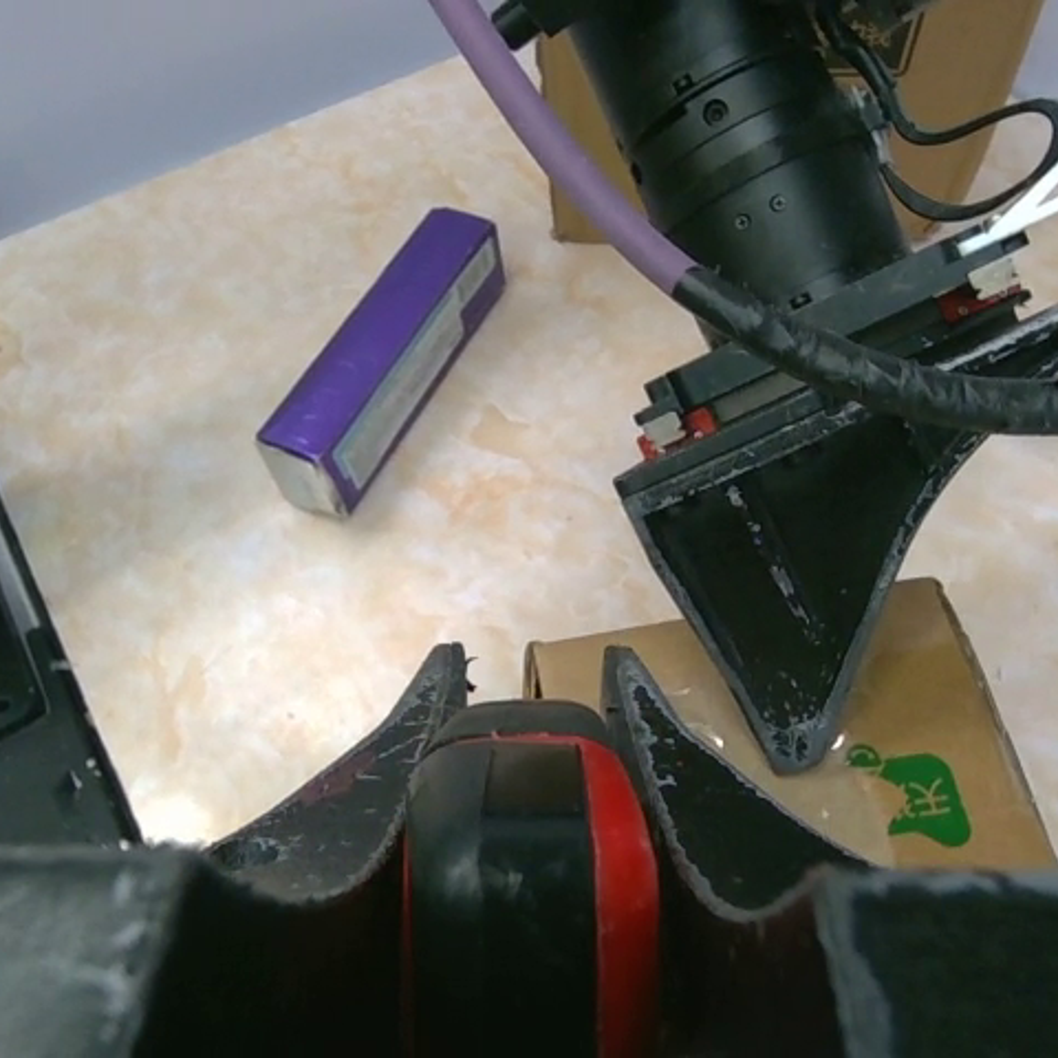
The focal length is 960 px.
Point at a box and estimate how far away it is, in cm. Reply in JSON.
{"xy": [918, 794], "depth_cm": 23.0}
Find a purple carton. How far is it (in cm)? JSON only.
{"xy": [333, 430], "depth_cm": 46.2}
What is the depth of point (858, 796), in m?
0.232
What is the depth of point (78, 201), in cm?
69.8
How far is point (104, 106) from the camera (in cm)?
65.9
